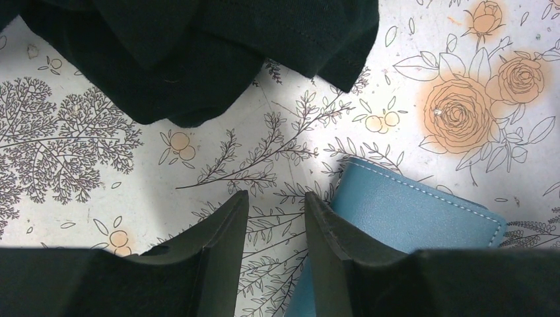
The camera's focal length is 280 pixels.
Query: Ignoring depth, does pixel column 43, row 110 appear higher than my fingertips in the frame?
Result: yes
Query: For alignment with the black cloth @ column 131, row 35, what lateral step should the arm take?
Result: left: 4 cm
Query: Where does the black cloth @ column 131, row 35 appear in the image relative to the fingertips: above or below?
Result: above
